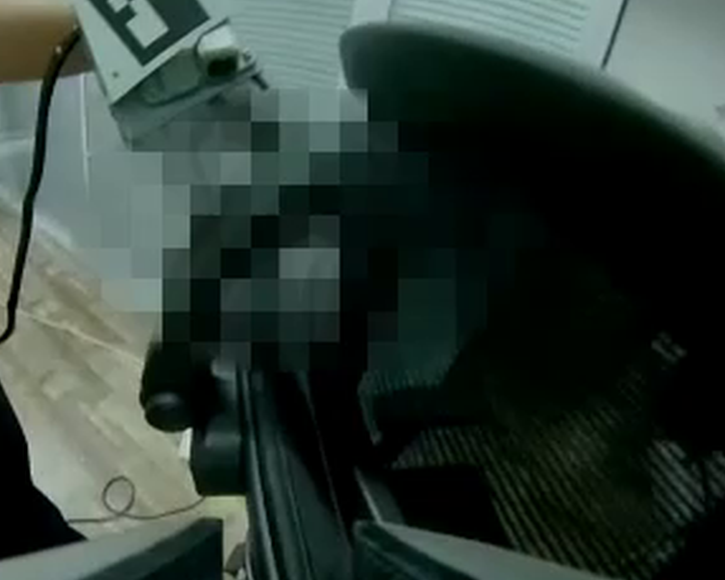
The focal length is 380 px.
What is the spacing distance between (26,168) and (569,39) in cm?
246.9

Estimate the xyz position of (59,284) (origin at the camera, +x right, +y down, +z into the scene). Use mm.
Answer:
(-1455, -55, 1499)

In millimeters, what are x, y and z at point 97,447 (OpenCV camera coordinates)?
(-861, 515, 999)

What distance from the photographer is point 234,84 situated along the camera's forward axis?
0.224m

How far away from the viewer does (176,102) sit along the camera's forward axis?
0.702 ft

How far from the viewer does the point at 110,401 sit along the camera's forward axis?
114.5cm

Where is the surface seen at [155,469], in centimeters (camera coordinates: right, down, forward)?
(-64.5, 57.4, 101.5)

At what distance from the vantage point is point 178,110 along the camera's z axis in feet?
0.714

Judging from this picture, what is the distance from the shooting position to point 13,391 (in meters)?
1.022

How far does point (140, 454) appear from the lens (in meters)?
1.036

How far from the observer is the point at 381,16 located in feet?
2.630

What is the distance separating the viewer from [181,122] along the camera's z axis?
222 mm

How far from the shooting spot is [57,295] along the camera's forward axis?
56.86 inches
